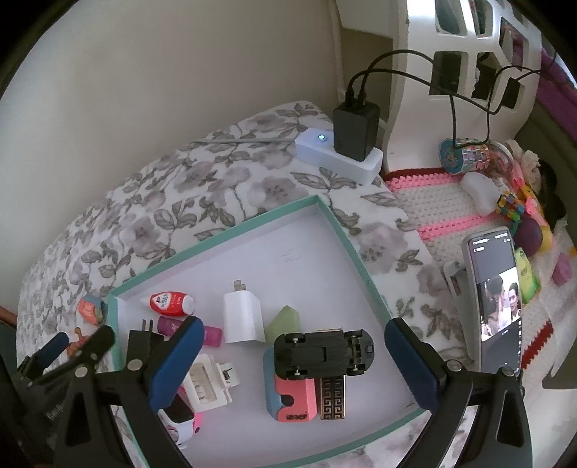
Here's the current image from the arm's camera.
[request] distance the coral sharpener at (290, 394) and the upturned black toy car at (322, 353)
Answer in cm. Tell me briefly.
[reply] roughly 4.9 cm
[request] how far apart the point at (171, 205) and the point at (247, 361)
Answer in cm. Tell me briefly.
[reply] Somewhere around 23.7 cm.
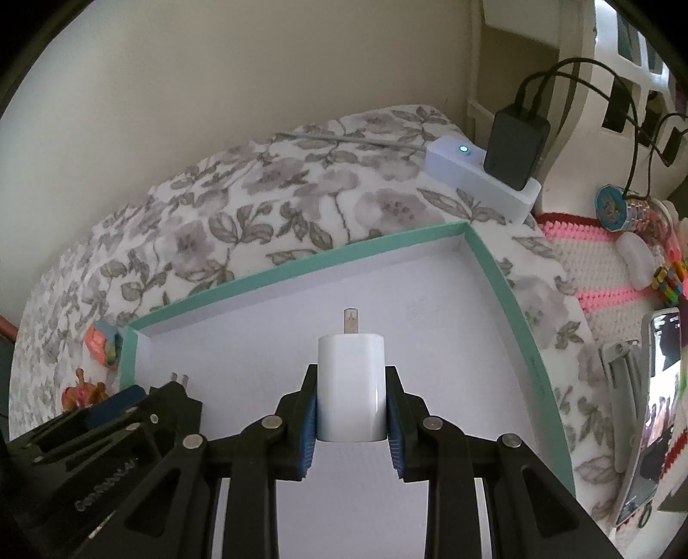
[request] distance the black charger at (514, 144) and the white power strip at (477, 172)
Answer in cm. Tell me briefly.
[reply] roughly 5.0 cm
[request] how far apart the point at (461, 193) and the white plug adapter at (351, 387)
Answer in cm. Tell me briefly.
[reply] Somewhere around 21.4 cm.
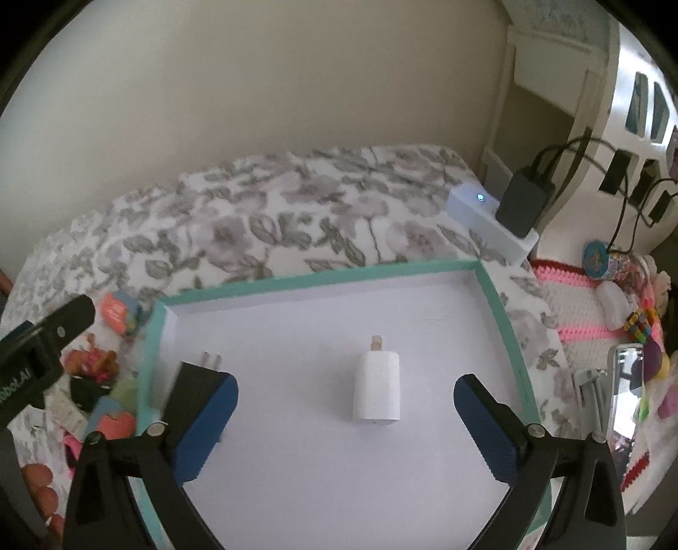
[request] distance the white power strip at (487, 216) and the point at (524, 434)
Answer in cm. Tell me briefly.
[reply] roughly 24.6 cm
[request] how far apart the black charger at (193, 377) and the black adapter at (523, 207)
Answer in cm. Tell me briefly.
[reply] Somewhere around 32.0 cm.
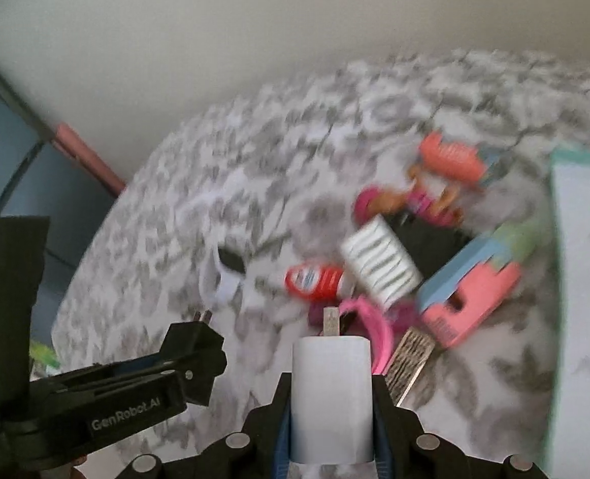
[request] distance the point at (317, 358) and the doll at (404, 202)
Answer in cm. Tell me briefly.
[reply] roughly 15.8 cm
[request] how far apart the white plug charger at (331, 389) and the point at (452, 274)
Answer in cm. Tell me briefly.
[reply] Somewhere around 11.4 cm.
